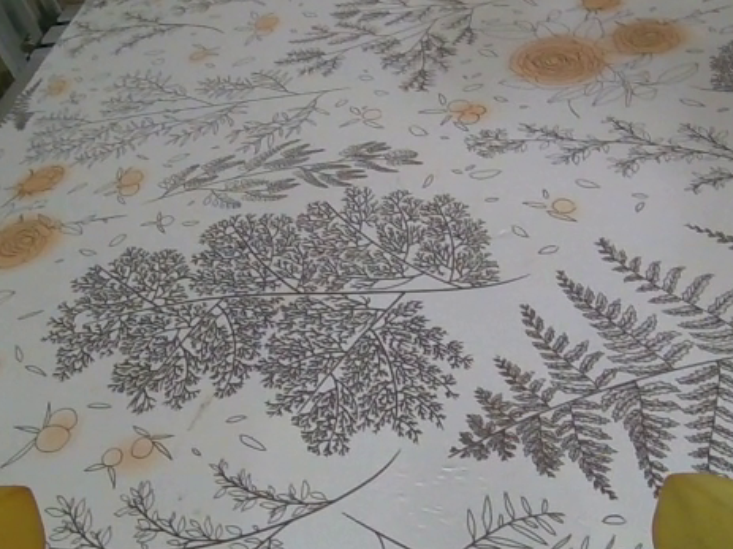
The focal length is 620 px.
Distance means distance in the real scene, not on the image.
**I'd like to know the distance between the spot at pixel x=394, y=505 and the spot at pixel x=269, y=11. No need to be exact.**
29 centimeters

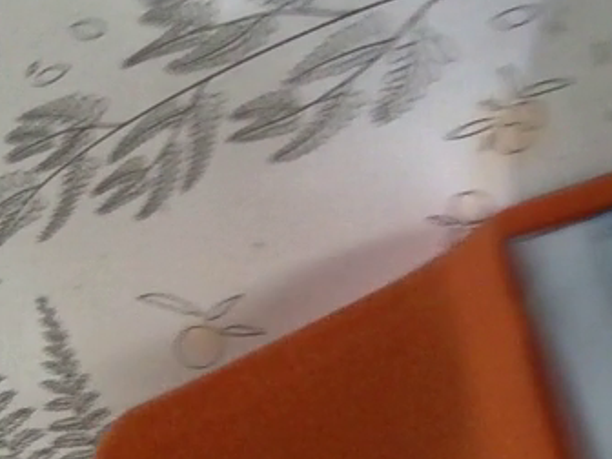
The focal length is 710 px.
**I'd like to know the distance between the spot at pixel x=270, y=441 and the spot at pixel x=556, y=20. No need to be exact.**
8 centimeters

